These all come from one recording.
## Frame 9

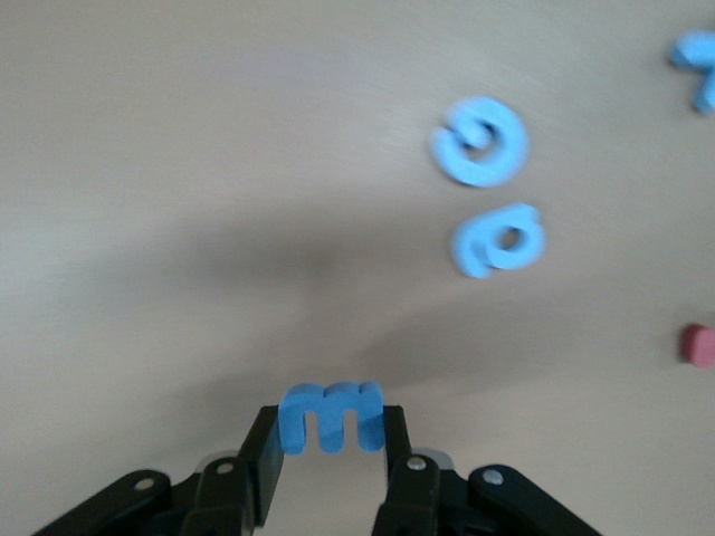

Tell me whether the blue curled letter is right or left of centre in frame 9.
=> right
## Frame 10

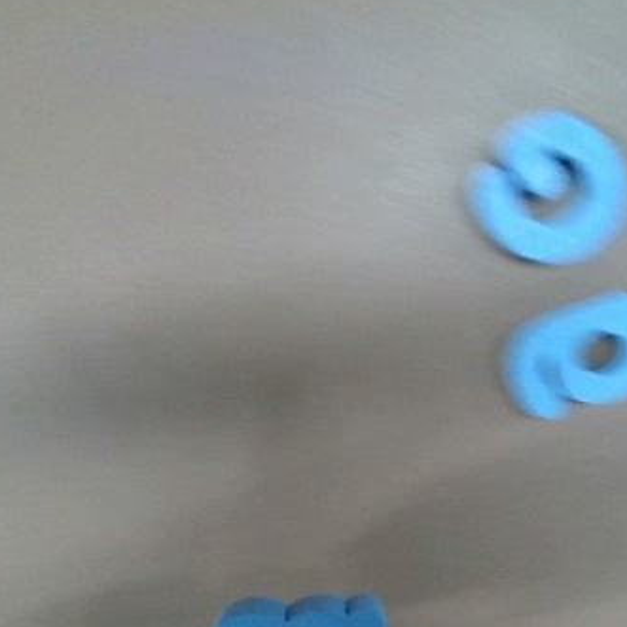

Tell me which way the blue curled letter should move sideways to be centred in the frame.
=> left
